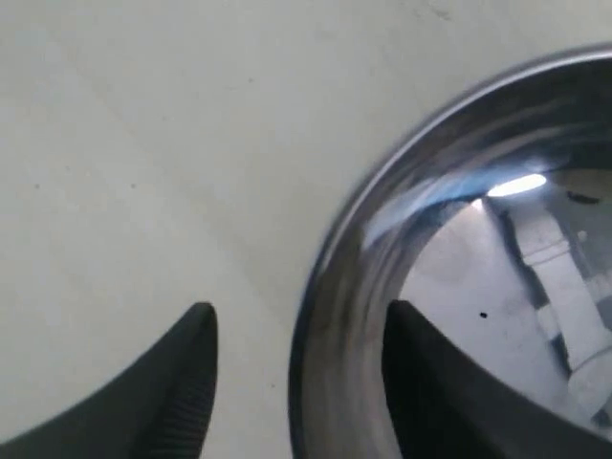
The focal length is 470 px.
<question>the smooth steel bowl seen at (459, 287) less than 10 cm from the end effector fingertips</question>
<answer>yes</answer>
